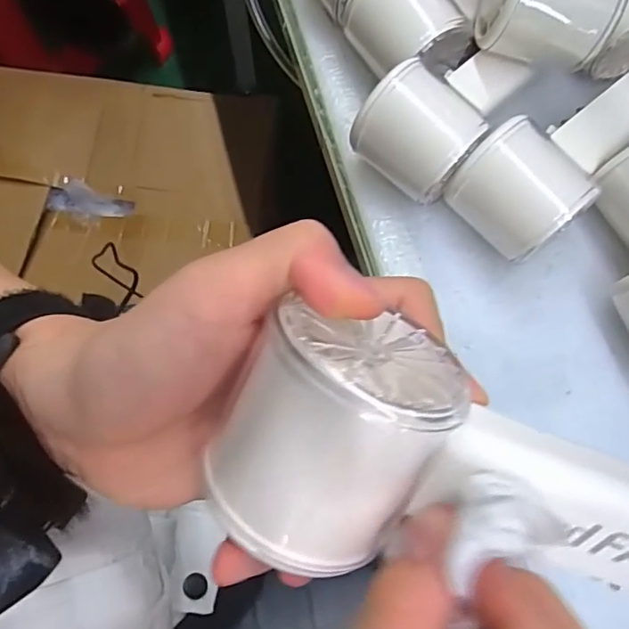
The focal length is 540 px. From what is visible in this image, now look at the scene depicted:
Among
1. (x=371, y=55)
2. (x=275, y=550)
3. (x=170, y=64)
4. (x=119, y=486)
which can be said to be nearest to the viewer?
(x=275, y=550)

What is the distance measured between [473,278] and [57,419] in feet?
0.753

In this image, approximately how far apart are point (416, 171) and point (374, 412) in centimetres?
19.4

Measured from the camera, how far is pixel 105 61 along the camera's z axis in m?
1.068

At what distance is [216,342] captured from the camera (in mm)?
134

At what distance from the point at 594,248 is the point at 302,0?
0.806 feet

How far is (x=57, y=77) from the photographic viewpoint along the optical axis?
0.806m

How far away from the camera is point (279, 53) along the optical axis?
0.424 meters

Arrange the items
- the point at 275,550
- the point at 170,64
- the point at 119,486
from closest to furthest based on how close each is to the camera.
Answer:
the point at 275,550 → the point at 119,486 → the point at 170,64

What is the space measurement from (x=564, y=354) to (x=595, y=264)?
0.058 metres

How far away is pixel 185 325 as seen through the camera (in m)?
0.131

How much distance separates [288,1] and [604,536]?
0.363 metres

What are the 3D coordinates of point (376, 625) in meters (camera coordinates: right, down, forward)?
(0.014, 0.073, 0.126)

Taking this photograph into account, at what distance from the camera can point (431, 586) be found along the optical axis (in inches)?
5.01

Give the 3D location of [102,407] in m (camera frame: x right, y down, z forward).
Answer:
(-0.056, 0.025, 0.142)

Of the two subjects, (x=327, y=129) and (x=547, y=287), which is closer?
(x=547, y=287)

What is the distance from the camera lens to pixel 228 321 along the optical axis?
0.133 m

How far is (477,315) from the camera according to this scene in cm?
29.9

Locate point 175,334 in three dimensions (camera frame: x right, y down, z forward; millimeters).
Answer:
(-34, 5, 132)

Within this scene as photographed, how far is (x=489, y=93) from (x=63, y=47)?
101.0 cm

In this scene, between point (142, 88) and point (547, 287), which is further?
point (142, 88)

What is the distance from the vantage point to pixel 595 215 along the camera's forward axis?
306mm

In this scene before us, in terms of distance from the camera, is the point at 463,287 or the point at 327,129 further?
the point at 327,129
